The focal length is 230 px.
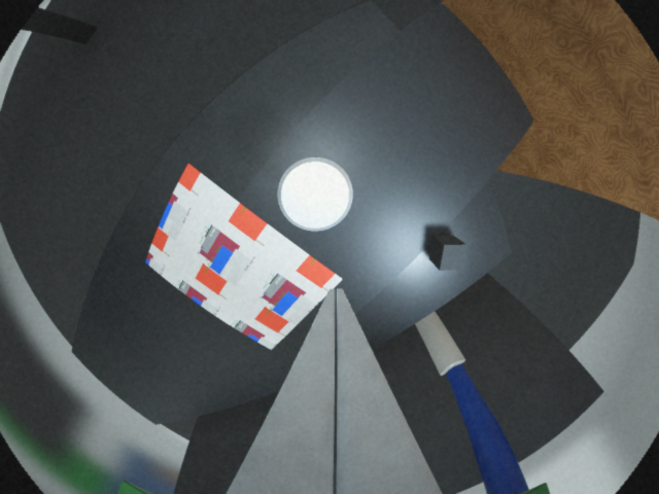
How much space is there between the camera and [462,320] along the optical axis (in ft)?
1.78

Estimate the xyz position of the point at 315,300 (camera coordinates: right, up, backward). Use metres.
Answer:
(-0.023, -0.087, -0.380)

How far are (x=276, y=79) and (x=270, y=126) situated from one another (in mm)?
68

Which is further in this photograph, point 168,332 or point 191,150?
point 168,332

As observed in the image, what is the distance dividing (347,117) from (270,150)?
112 mm

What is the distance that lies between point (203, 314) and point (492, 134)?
0.60m

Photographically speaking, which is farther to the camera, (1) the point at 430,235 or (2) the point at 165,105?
(2) the point at 165,105

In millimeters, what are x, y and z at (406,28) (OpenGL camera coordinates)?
(112, 318, -223)

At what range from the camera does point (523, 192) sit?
1258 mm

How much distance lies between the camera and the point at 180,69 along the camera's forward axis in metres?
0.90

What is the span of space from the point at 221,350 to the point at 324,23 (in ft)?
2.00

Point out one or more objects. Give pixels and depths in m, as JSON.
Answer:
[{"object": "can", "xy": [315, 193], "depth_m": 0.196}, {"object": "cube", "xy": [447, 252], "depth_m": 0.312}]

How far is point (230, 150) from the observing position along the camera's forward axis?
28.8cm

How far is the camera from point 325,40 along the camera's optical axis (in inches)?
9.20

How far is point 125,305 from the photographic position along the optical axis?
0.38 meters

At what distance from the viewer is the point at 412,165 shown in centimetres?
30.5

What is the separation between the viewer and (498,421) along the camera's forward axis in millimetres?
280

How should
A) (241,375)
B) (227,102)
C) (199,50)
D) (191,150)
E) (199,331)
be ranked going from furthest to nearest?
1. (199,50)
2. (241,375)
3. (199,331)
4. (191,150)
5. (227,102)
